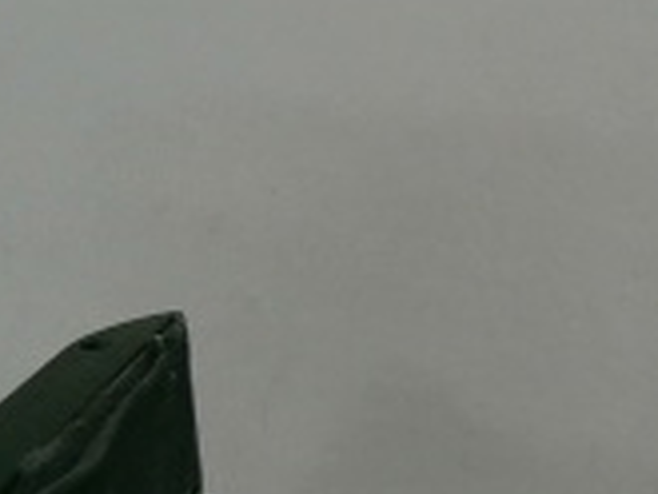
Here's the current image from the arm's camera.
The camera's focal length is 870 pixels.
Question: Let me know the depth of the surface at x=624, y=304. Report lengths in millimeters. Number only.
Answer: 134

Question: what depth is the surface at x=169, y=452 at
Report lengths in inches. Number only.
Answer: 3.5

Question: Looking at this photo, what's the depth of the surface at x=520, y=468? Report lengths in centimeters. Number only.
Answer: 12.1

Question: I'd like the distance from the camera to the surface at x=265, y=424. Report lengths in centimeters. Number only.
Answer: 13.1

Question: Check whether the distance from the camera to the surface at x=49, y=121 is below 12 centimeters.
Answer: No.

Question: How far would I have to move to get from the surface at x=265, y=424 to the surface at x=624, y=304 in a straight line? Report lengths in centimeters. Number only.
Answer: 5.9

